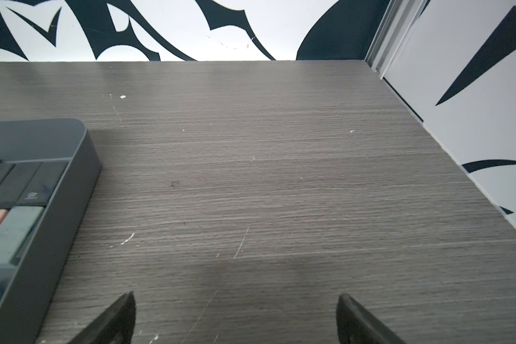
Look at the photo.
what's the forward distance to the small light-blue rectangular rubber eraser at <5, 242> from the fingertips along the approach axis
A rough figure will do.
About 6 cm along the axis.

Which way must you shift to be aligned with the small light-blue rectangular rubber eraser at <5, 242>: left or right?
I'd say left.

